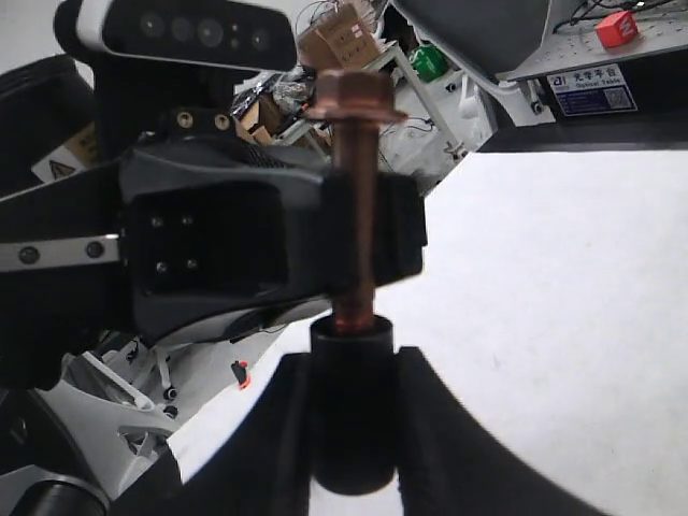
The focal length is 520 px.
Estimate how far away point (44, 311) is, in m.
0.166
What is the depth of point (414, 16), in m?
1.357
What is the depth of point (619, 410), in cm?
34.8
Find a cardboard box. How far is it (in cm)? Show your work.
Location: (340, 42)
Endpoints: (309, 66), (364, 28)
Apparent size = √((364 - 309)² + (66 - 28)²) = 67 px
Actual size ≈ 30.1 cm
Depth = focal length · actual size / apparent size = 520 · 30.1 / 67 = 233.6 cm
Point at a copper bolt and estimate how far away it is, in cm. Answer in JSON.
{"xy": [355, 99], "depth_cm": 9.5}
